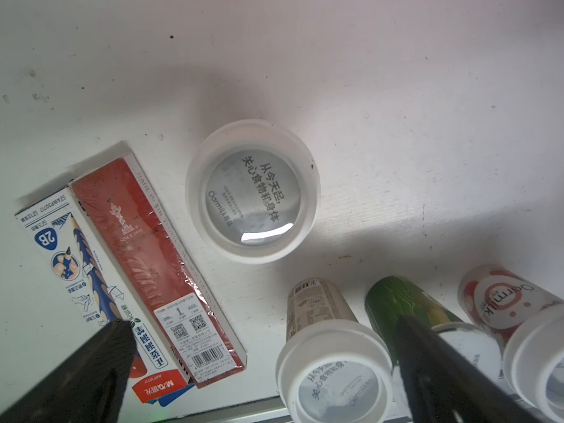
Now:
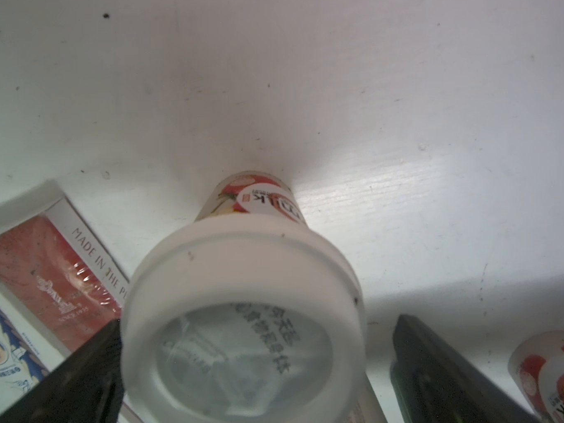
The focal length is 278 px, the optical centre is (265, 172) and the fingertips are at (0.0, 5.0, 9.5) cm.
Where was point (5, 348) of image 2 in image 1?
[78, 264]
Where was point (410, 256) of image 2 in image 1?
[368, 198]
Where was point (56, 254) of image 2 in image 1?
[127, 186]
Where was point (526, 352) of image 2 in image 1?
[467, 281]
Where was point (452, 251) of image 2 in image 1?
[397, 194]
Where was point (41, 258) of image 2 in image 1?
[116, 189]
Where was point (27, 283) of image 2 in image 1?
[103, 209]
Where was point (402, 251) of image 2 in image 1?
[362, 194]
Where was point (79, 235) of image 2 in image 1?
[140, 177]
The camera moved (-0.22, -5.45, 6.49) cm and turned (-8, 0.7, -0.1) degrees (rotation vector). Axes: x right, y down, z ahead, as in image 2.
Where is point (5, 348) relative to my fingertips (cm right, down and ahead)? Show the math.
Same point in image 1: (78, 264)
Lens distortion: small
With the camera's turn undone = (78, 264) rotated by (8, -0.7, 0.1) degrees = (80, 223)
Parallax in y = 223 − 348 = -125 px
Pixels from centre = 223 − 172 = 51 px
Depth = (focal length × move down − pixels from centre × move ahead) / parallax = (278 × (-5.45) − 51 × 6.49) / (-125) = (-1515.1 − 330.99) / (-125) = -1846.09 / (-125) = 14.8 cm
Right of the camera ≈ -13.9 cm
Down from the camera ≈ 8.8 cm
Offset = (right, down, depth) − fingertips = (-13.9, 8.8, 14.8) − (0.0, 5.0, 9.5) = (-13.9, 3.8, 5.3) cm
Would closing now pinch that exact spot? no
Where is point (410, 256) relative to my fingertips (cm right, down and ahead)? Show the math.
Same point in image 1: (368, 198)
Lens distortion: small
With the camera's turn undone = (368, 198) rotated by (8, -0.7, 0.1) degrees = (364, 159)
Parallax in y = 159 − 256 = -97 px
Pixels from centre = 159 − 172 = -13 px
Depth = (focal length × move down − pixels from centre × move ahead) / parallax = (278 × (-5.45) − (-13) × 6.49) / (-97) = (-1515.1 − (-84.37)) / (-97) = -1430.73 / (-97) = 14.7 cm
Right of the camera ≈ 7.6 cm
Down from the camera ≈ 4.2 cm
Offset = (right, down, depth) − fingertips = (7.6, 4.2, 14.7) − (0.0, 5.0, 9.5) = (7.6, -0.8, 5.2) cm
Would closing now pinch that exact spot? no
